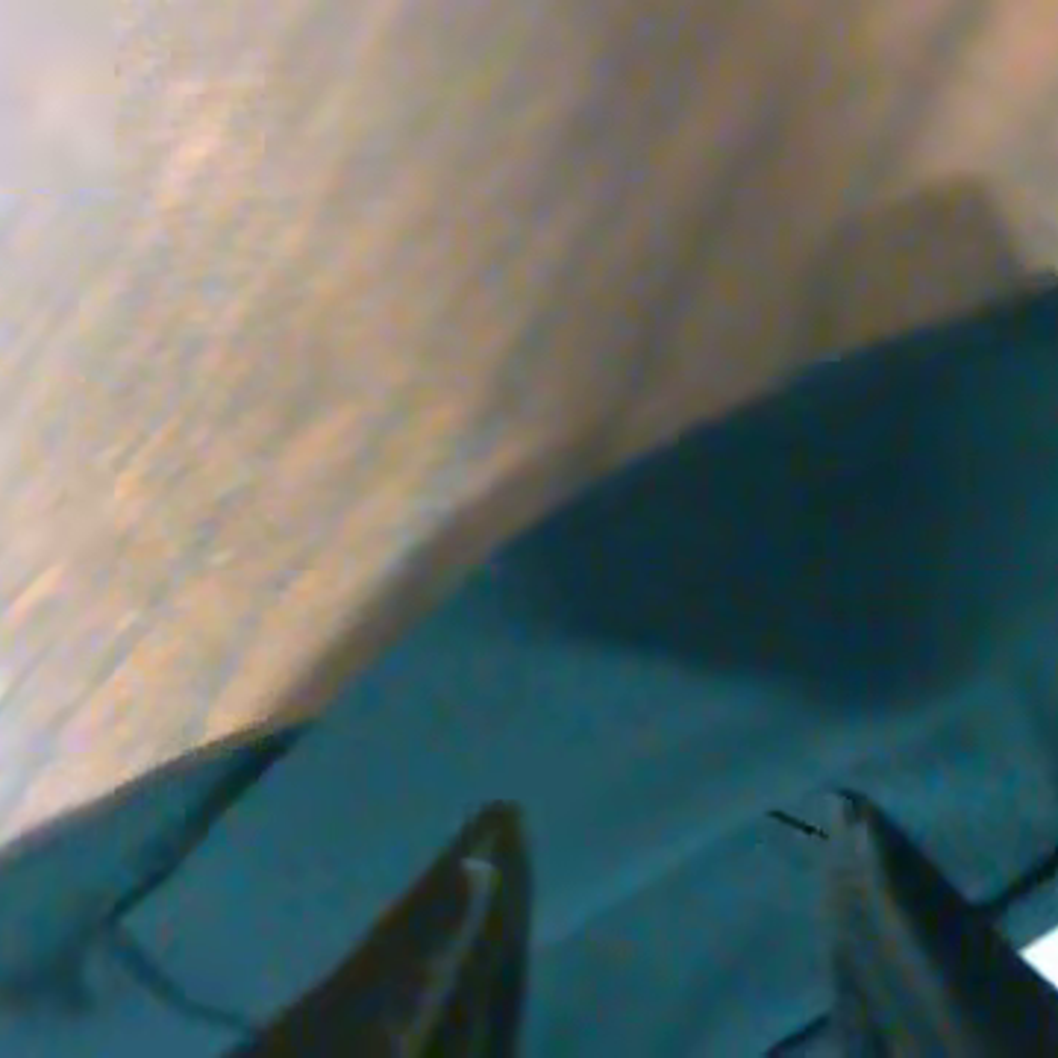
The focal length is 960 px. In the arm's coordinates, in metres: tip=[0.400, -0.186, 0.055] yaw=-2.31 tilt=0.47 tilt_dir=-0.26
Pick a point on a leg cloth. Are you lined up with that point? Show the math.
Leg cloth: pixel (856, 589)
Spot straight below the gripper: (758, 732)
Offset right in the image ≈ 0.016 m
Offset up in the image ≈ 0.024 m
Image right, in the arm's axes = (cos(yaw), sin(yaw)) = (cos(-2.31), sin(-2.31)) = (-0.674, -0.739)
Image up, in the arm's axes = (-sin(yaw), cos(yaw)) = (0.739, -0.674)
Move = offset right * image right + offset up * image up = 0.016 * (-0.674, -0.739) + 0.024 * (0.739, -0.674) = (0.007, -0.028) m
New position = tip + move = (0.400, -0.186) + (0.007, -0.028) = (0.407, -0.214) m
Distance to move = sqrt(0.007^2 + (-0.028)^2) = 0.029 m
Lined up (within 0.02 m)? 0.029 >= 0.02, so no
